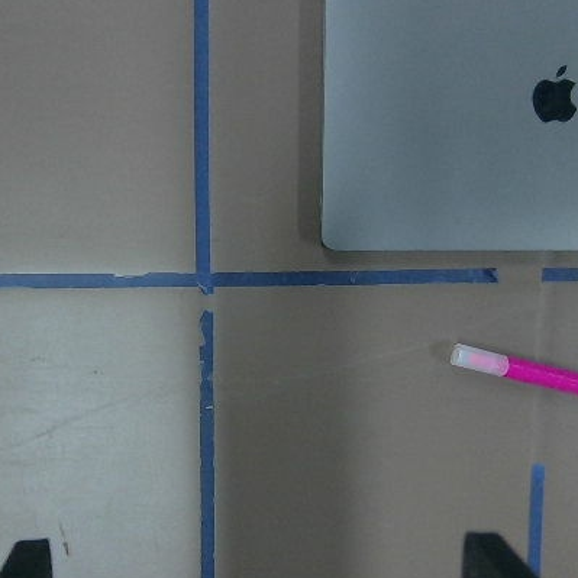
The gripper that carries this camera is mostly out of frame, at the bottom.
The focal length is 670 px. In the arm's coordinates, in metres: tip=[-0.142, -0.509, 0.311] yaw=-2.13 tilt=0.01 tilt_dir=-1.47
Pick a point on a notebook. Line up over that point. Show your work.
Notebook: at (487, 105)
Spot straight below the gripper: (213, 347)
Offset right in the picture ≈ 0.186 m
Offset up in the picture ≈ 0.164 m
Picture right, in the arm's axes = (cos(yaw), sin(yaw)) = (cos(-2.13), sin(-2.13)) = (-0.531, -0.848)
Picture up, in the arm's axes = (-sin(yaw), cos(yaw)) = (0.848, -0.531)
Move = offset right * picture right + offset up * picture up = 0.186 * (-0.531, -0.848) + 0.164 * (0.848, -0.531) = (0.040, -0.245) m
Target = tip + move = (-0.142, -0.509) + (0.040, -0.245) = (-0.102, -0.754) m
Distance to move = sqrt(0.040^2 + (-0.245)^2) = 0.248 m
Already lined up (within 0.02 m)? 0.248 >= 0.02, so no
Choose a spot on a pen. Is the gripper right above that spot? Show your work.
Pen: at (543, 374)
Spot straight below the gripper: (213, 347)
Offset right in the picture ≈ 0.232 m
Offset up in the picture ≈ -0.021 m
Picture right, in the arm's axes = (cos(yaw), sin(yaw)) = (cos(-2.13), sin(-2.13)) = (-0.531, -0.848)
Picture up, in the arm's axes = (-sin(yaw), cos(yaw)) = (0.848, -0.531)
Move = offset right * picture right + offset up * picture up = 0.232 * (-0.531, -0.848) + (-0.021) * (0.848, -0.531) = (-0.141, -0.186) m
Target = tip + move = (-0.142, -0.509) + (-0.141, -0.186) = (-0.283, -0.695) m
Distance to move = sqrt((-0.141)^2 + (-0.186)^2) = 0.233 m
Lined up (within 0.02 m)? 0.233 >= 0.02, so no
